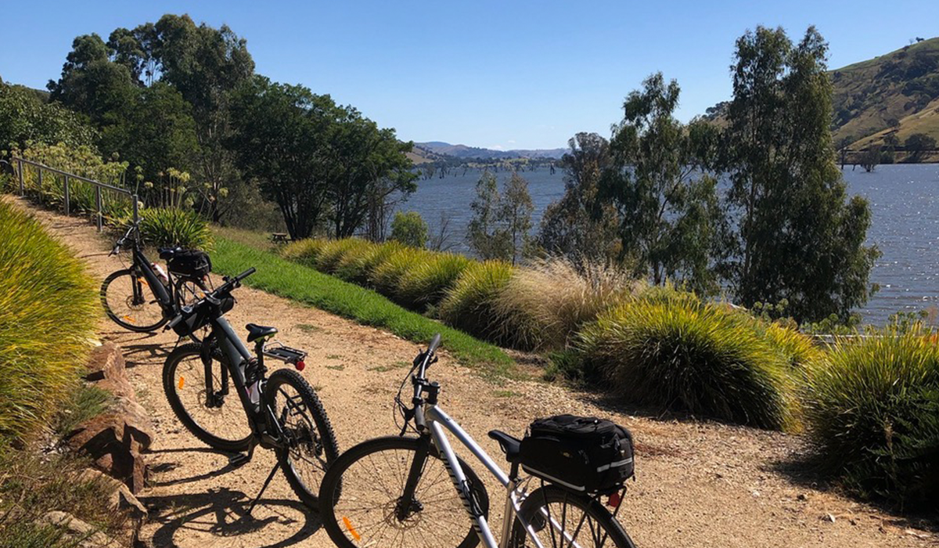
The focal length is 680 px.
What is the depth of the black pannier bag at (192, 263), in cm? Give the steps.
Opposite edges: (167, 259), (211, 270)
Physical size ≈ 36.1 cm
Size in the image = √((211 − 167)² + (270 − 259)²) = 45 px
Distance from the camera = focal length × physical size ÷ size in the image = 680 × 36.1 ÷ 45 = 545.5 cm
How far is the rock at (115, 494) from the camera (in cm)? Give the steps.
Opposite edges: (86, 468), (142, 519)
Physical size ≈ 40.6 cm
Size in the image = √((142 − 86)² + (519 − 468)²) = 76 px
Distance from the camera = focal length × physical size ÷ size in the image = 680 × 40.6 ÷ 76 = 363.3 cm
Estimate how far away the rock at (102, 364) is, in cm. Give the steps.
Opposite edges: (85, 364), (125, 364)
Physical size ≈ 29.6 cm
Size in the image = 125 − 85 = 40 px
Distance from the camera = focal length × physical size ÷ size in the image = 680 × 29.6 ÷ 40 = 503.2 cm
